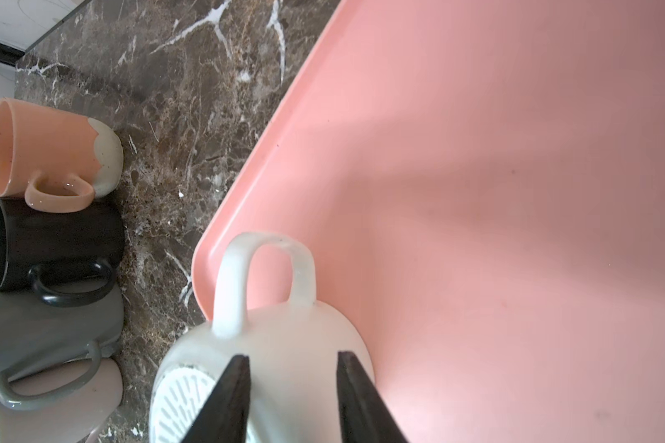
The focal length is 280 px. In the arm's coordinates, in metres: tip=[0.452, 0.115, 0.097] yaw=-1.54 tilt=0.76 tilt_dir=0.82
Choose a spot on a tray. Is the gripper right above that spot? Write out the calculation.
Tray: at (500, 135)
Where the gripper would land: (368, 307)
Error right in the image ≈ 0.064 m
Error up in the image ≈ 0.083 m
Image right, in the arm's axes = (cos(yaw), sin(yaw)) = (cos(-1.54), sin(-1.54)) = (0.031, -1.000)
Image up, in the arm's axes = (-sin(yaw), cos(yaw)) = (1.000, 0.031)
Move = error right · image right + error up · image up = 0.064 · (0.031, -1.000) + 0.083 · (1.000, 0.031) = (0.085, -0.061) m
Goal = tip + move = (0.452, 0.115) + (0.085, -0.061) = (0.537, 0.054) m
Distance to move = √(0.085² + (-0.061)²) = 0.105 m
Lined up (within 0.02 m)? 0.105 ≥ 0.02, so no
